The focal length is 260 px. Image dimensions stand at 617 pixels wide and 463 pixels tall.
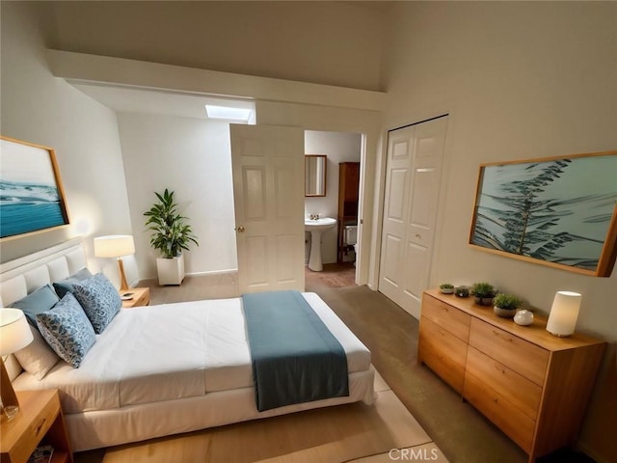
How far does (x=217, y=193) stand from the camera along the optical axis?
156 inches

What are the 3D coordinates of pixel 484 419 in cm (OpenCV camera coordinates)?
(115, 122, 167)

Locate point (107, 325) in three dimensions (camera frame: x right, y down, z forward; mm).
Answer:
(-1444, 675, 1838)

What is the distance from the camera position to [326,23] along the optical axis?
2928 millimetres

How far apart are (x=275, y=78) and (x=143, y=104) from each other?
64.3 inches

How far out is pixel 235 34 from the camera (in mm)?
2682

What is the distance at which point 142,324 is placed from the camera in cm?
187

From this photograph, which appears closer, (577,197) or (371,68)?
(577,197)

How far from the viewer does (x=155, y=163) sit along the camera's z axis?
3.61m

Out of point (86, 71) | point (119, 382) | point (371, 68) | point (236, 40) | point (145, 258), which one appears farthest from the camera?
point (145, 258)

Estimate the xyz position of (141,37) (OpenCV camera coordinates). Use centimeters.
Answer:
(-160, -185, 244)

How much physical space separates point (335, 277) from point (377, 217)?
1.23 metres

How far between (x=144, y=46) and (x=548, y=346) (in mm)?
3833

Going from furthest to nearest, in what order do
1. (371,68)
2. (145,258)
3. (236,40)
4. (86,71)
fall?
(145,258) → (371,68) → (236,40) → (86,71)

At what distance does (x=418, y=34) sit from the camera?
8.59 ft

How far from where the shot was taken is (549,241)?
159 centimetres

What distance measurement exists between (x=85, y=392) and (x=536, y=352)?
92.9 inches

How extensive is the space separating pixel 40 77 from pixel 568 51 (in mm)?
3662

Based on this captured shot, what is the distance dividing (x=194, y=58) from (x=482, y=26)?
2601 mm

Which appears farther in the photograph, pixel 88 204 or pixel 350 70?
pixel 350 70

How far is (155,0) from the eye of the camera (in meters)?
2.40

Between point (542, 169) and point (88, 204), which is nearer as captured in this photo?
point (542, 169)

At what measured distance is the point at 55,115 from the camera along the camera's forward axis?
2141 millimetres
